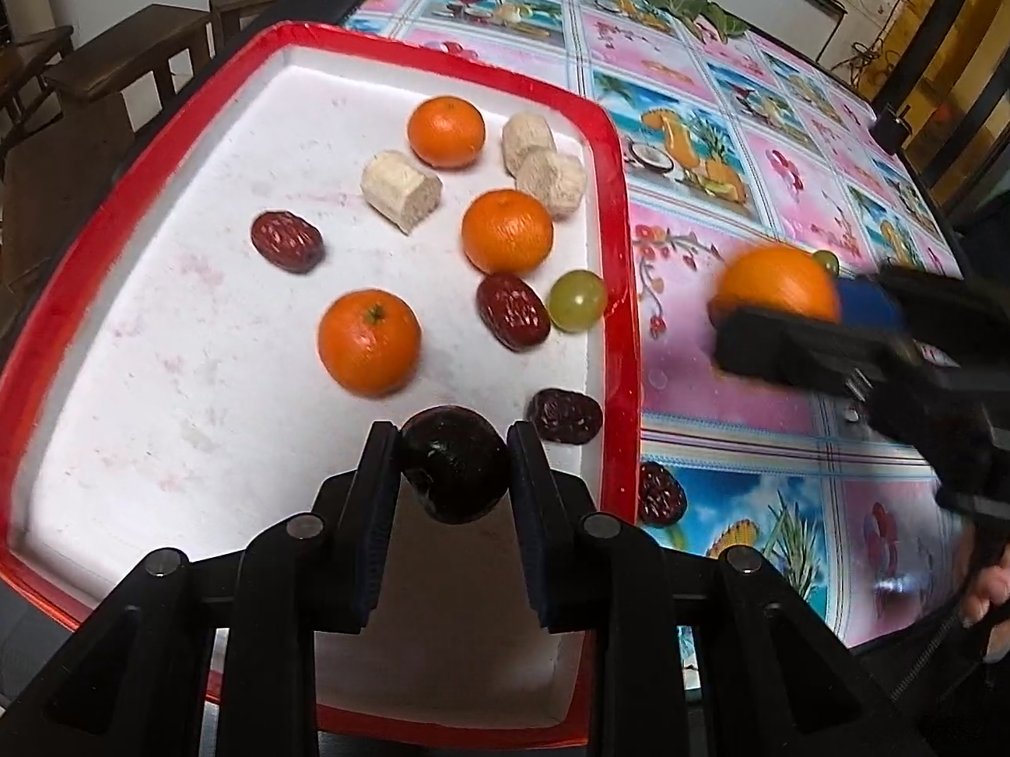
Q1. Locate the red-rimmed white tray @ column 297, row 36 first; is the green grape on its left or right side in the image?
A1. right

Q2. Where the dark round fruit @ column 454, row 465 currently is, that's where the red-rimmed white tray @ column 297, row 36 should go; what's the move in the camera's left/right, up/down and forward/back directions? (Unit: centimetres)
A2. 9.2 right, 19.8 down and 13.3 back

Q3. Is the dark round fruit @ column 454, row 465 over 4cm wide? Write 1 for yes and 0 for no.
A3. 0

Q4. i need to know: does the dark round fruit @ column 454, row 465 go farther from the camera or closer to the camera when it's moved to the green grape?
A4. farther

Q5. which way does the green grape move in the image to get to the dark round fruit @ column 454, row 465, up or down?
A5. down

